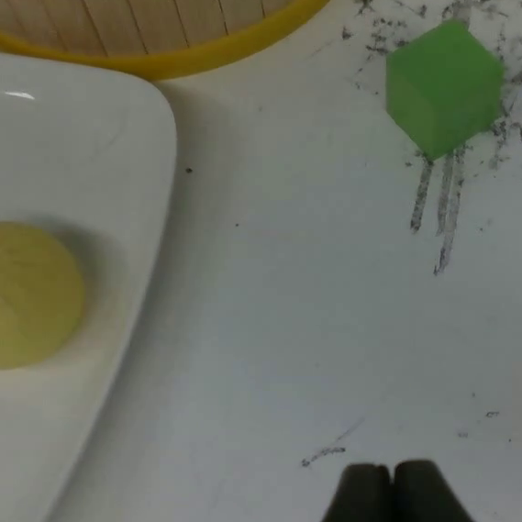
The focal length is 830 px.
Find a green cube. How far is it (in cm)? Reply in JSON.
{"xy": [443, 73], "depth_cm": 32.4}
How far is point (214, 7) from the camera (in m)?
0.346
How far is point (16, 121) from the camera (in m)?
0.359
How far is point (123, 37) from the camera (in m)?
0.349
